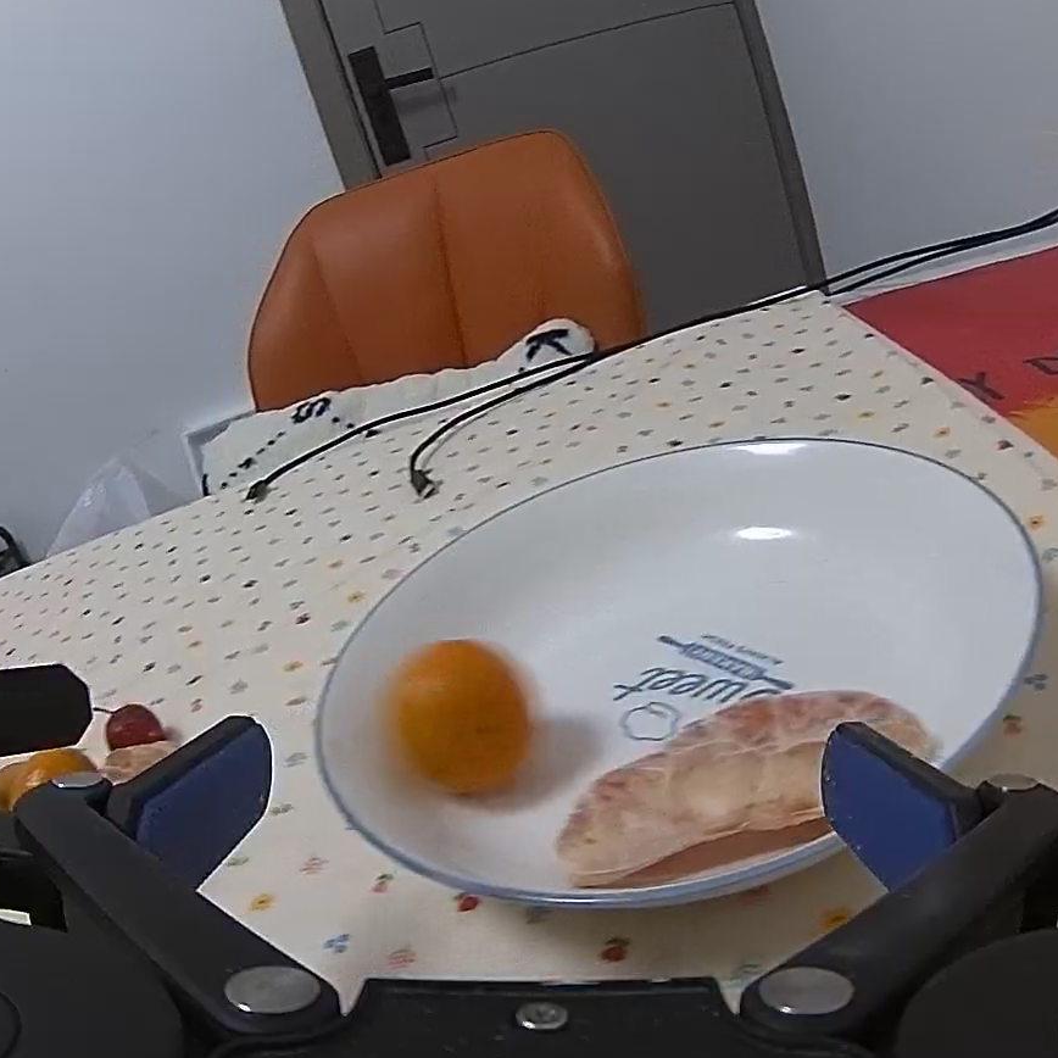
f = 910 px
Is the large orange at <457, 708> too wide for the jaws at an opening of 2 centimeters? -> yes
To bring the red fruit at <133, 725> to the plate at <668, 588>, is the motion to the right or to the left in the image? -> right
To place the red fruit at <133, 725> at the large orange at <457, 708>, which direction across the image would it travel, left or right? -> right
